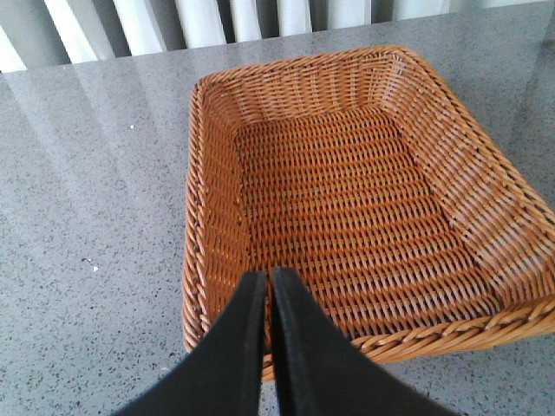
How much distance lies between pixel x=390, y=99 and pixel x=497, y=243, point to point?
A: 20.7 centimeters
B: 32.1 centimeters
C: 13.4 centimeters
A
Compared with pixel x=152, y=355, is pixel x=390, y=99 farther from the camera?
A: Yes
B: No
A
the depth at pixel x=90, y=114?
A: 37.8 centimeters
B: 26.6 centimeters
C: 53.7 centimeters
C
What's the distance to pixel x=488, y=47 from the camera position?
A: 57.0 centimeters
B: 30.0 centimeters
A
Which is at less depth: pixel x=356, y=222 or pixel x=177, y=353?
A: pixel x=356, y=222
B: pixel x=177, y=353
B
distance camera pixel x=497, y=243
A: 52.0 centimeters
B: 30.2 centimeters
B
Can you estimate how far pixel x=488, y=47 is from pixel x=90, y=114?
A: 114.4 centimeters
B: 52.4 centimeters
B
